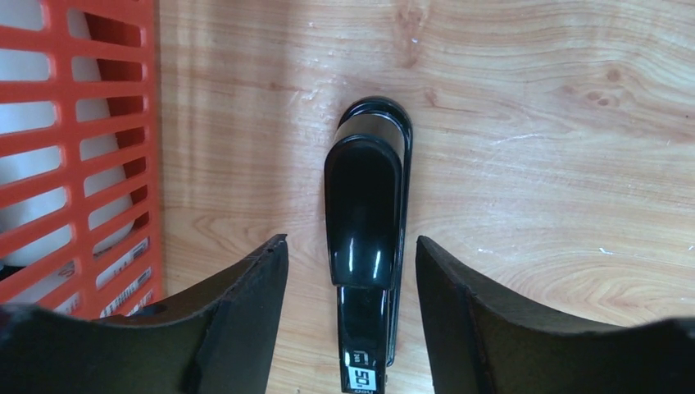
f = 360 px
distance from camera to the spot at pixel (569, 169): 17 centimetres.
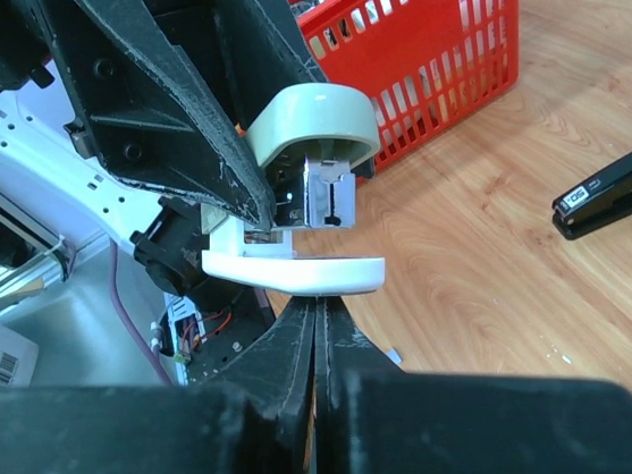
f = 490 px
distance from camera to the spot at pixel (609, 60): 57 centimetres.
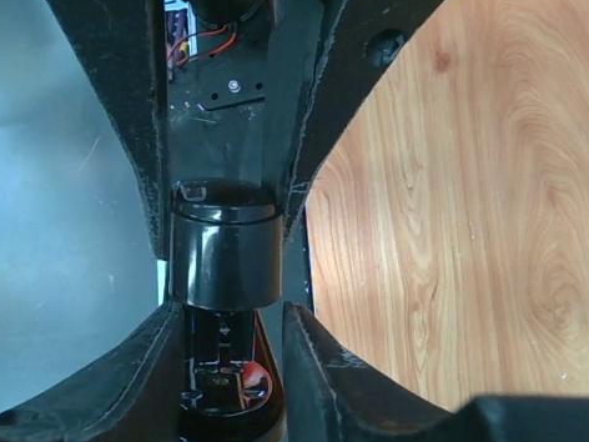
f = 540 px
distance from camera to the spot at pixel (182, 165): 46 centimetres.
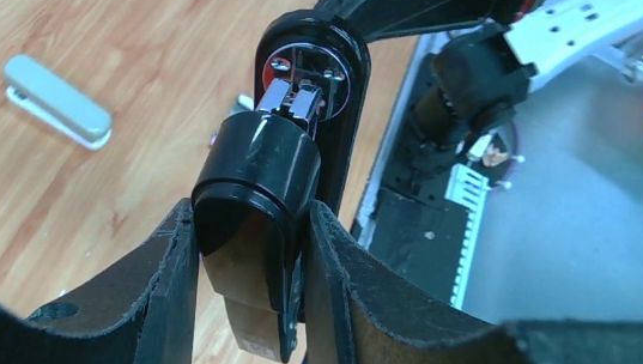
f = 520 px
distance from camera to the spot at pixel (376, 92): 61 centimetres.
